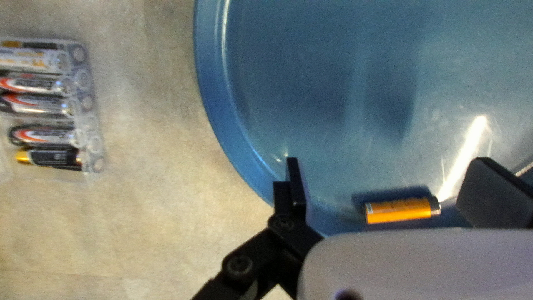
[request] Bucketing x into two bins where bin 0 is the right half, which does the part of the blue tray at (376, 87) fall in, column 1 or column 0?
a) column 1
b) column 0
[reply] b
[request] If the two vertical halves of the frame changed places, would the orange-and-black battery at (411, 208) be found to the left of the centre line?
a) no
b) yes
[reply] b
